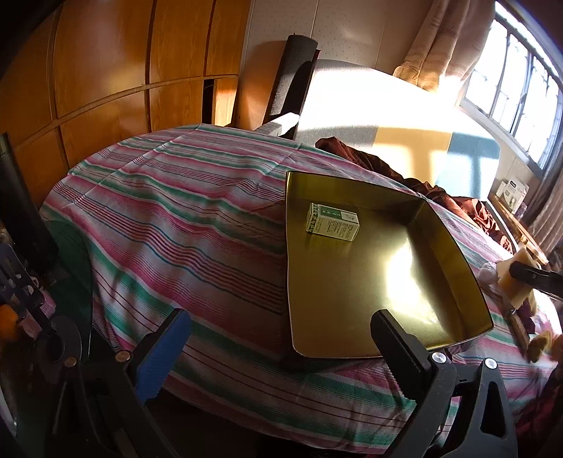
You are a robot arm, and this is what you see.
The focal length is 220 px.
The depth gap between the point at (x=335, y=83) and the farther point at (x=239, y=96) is 0.375 meters.
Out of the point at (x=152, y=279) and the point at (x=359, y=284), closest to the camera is the point at (x=152, y=279).
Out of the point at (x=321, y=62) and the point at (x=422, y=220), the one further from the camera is the point at (x=321, y=62).
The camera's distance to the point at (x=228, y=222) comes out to 0.300 meters.
